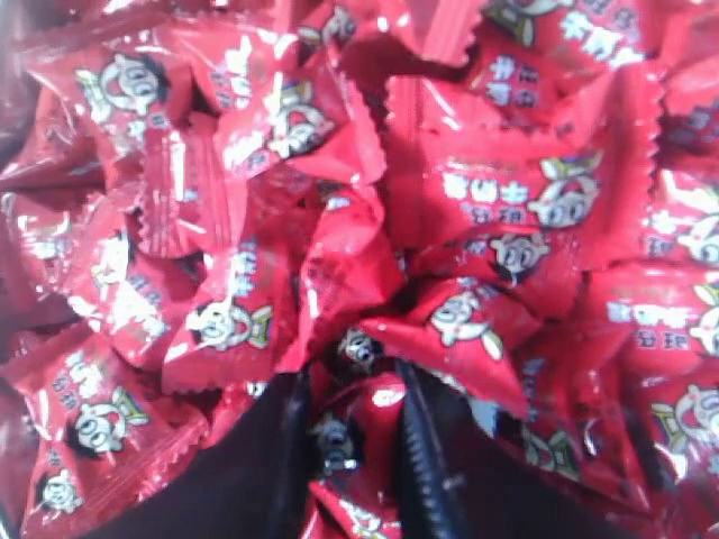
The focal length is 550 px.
Can you tell how far the red candies at (225, 326) is from the camera?
Answer:
It's roughly 11.5 cm from the lens.
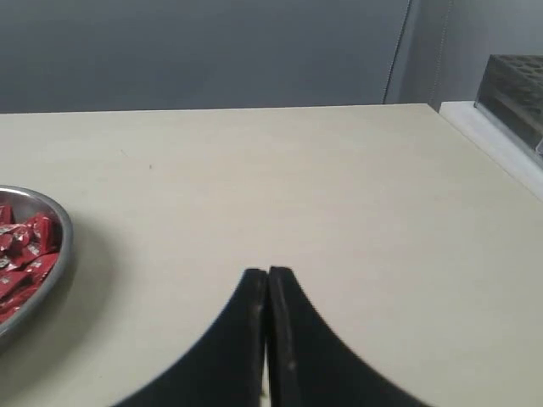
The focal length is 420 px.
Can you tell how far the shiny red wrapped candies at (22, 246) is from the camera?
Answer:
It's roughly 37.6 cm from the lens.
